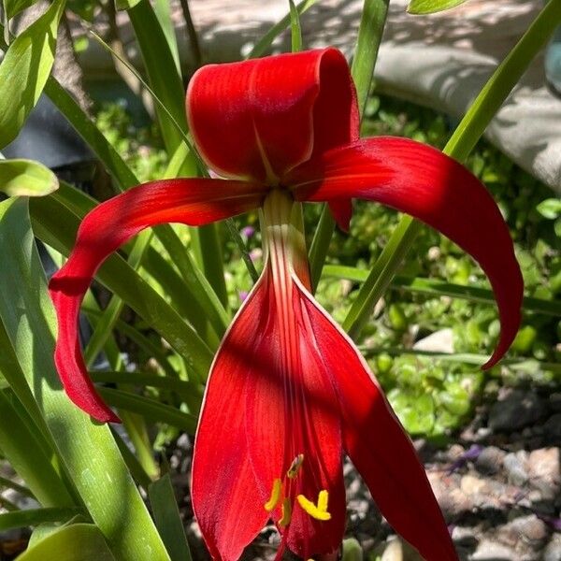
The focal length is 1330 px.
hey which is further back, the rock at [516, 410] or the curved drooping petal at [110, 238]
The rock is deeper.
Estimate, in the real 3D scene, the distance from the curved drooping petal at [110, 238] to the rock at [516, 410]. In millimetres, please. A rough figure will do.
Estimated: 370 millimetres.
Set the gripper width for the rock at [516, 410]: how wide is it in millimetres? A rough figure will do.
Around 19 millimetres, I'd say.
To pick up the red petal at [294, 417], how wide is it across in millimetres? A rough figure will do.
It measures about 24 millimetres.
Give me the range from the camera to the red petal at [294, 417]. In millimetres, please. A rough figure will do.
That's 343 millimetres.
